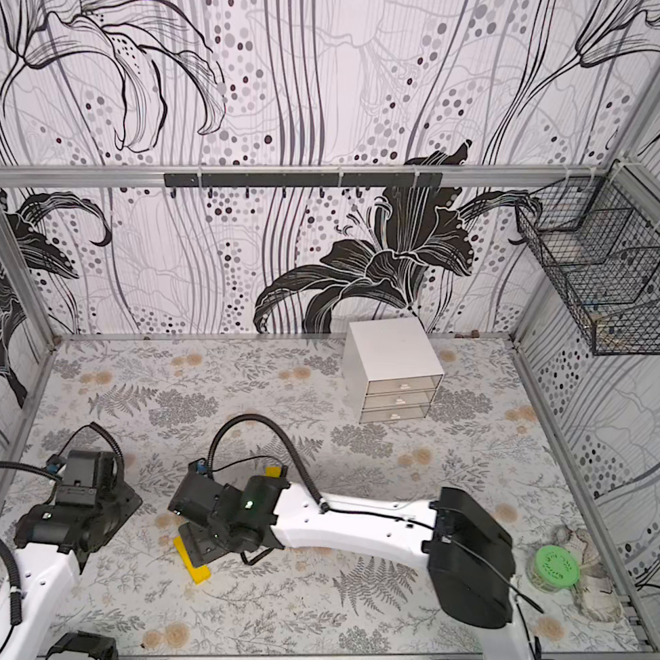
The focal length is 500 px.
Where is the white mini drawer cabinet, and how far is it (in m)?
(393, 371), 0.978 m
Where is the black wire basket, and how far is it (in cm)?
(631, 267), 90.4 cm
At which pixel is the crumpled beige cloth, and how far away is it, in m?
(597, 593), 0.808 m
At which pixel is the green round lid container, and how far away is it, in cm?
(551, 568), 82.1 cm
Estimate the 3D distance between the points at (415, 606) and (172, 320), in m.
0.82
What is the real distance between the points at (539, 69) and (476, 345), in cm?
59.0
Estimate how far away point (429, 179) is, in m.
0.92
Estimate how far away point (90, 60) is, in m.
0.80
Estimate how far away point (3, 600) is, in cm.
48.0
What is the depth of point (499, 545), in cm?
52.1
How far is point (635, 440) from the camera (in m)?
0.90
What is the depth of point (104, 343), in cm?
123.3
